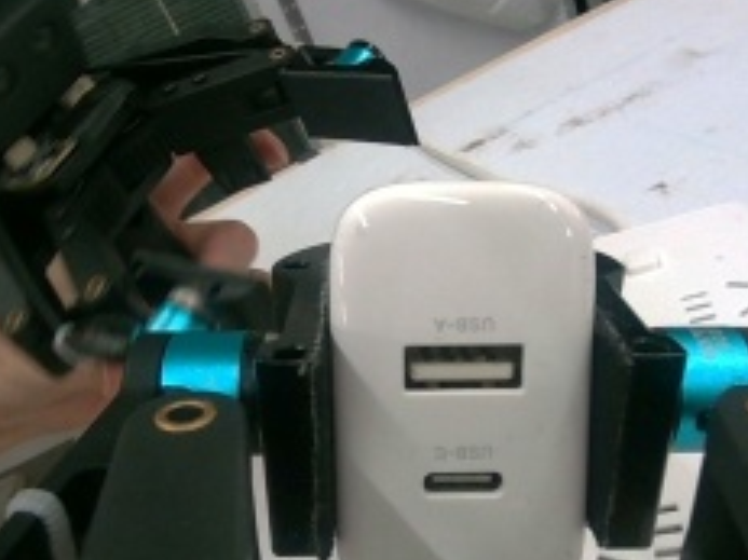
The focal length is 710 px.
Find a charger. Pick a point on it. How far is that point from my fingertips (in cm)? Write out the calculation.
Where the fingertips would meet: pixel (440, 379), depth ≈ 11.2 cm
Charger: pixel (461, 396), depth ≈ 9.2 cm
Ahead = object depth − fingertip depth = 9.2 − 11.2 = -2.0 cm
Right of the fingertips ≈ 0.1 cm
Down from the fingertips ≈ 0.1 cm
Total distance = √(ahead² + right² + down²) = √((-2.0)² + 0.1² + 0.1²) = 2.0 cm
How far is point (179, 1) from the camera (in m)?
1.928
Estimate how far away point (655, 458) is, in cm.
8.8
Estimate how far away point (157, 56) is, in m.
0.218
